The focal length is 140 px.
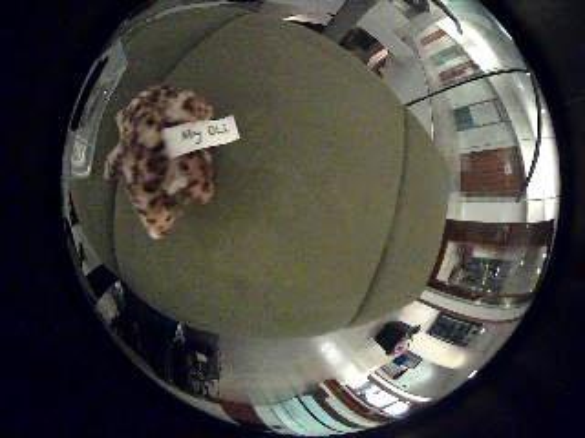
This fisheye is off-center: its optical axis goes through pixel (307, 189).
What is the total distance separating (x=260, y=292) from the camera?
0.568 feet

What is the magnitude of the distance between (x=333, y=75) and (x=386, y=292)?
584 millimetres

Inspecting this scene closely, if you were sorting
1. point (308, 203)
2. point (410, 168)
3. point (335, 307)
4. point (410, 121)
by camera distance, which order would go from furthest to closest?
point (410, 121), point (410, 168), point (335, 307), point (308, 203)

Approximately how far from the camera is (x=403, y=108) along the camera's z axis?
0.351 m

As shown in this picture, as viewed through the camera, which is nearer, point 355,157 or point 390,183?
point 355,157

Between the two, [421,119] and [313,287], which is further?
[421,119]

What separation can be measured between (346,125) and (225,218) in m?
0.257

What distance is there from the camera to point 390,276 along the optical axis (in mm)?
295

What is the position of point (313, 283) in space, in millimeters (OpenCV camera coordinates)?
(10, 173, 209)

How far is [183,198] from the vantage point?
0.102 metres

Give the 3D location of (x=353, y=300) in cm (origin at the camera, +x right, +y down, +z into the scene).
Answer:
(10.8, 26.8, 24.9)

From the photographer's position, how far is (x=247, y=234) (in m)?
0.171

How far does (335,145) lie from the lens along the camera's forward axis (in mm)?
232

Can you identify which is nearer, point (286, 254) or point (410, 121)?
point (286, 254)

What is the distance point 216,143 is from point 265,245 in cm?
15.0

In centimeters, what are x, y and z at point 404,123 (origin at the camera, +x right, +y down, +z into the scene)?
(30.3, -19.7, 34.4)

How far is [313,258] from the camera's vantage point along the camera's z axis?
0.210 metres

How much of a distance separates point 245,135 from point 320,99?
0.151 meters

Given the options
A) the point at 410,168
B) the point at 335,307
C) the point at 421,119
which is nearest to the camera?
the point at 335,307

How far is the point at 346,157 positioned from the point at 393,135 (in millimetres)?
191

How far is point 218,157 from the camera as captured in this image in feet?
0.517

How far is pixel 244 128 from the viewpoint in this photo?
0.173 meters

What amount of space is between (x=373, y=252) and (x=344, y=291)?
0.106 metres
